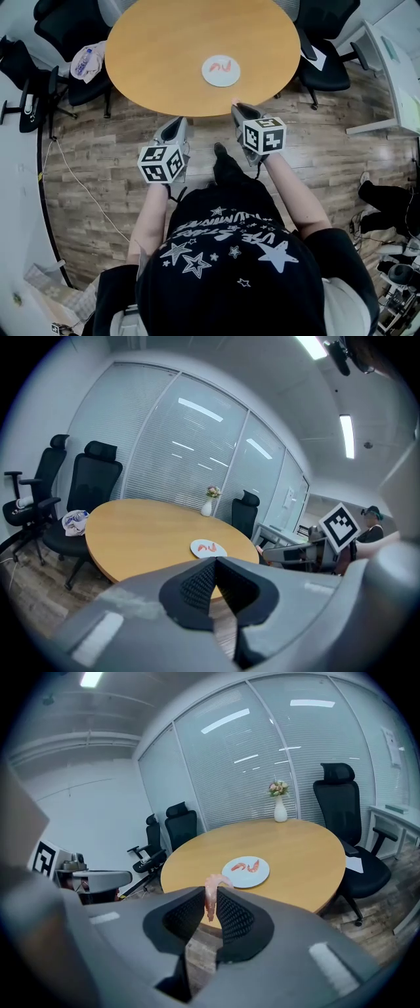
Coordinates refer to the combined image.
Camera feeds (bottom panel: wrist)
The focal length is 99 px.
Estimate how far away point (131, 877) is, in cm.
15.0
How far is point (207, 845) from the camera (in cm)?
63.8
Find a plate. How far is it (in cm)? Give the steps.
Location: (247, 871)
Endpoints: (221, 872), (269, 872)
Size in pixels = 269 − 221 = 48 px
True size ≈ 14.9 cm
Depth = focal length × true size / size in pixels = 99 × 14.9 / 48 = 30.7 cm
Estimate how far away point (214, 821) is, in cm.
120.9
